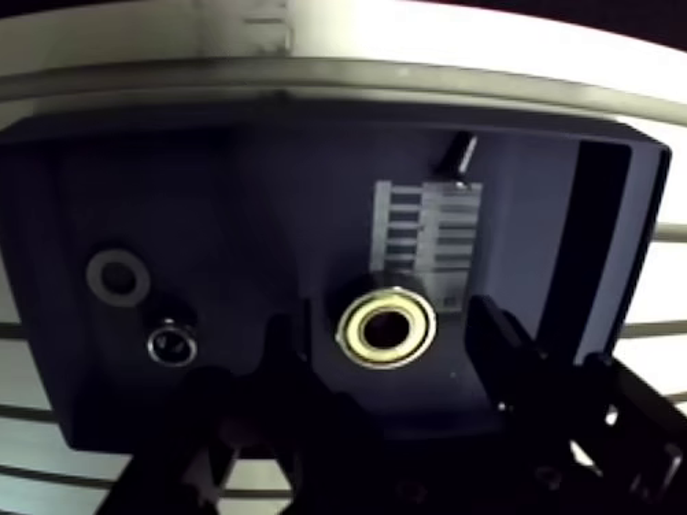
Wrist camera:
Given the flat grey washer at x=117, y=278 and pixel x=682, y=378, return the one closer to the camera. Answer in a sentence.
The flat grey washer at x=117, y=278 is in front.
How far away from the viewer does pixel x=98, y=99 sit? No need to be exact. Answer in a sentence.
The depth is 150 millimeters.
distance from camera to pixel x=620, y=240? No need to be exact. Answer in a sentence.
That's 157 millimeters.
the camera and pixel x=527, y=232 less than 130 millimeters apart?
nope
